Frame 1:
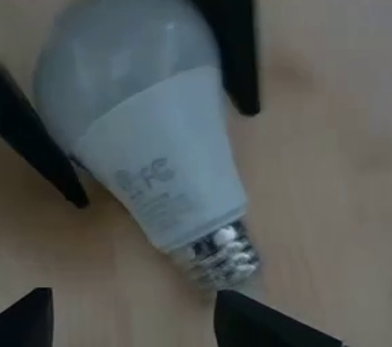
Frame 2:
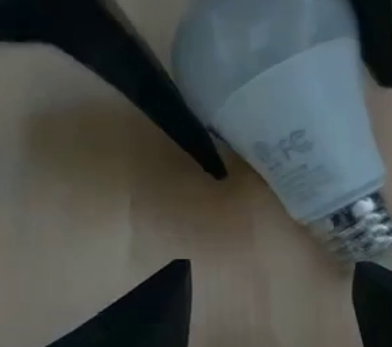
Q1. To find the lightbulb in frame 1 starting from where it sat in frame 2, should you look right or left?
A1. left

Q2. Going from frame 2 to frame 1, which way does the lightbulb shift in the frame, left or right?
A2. left

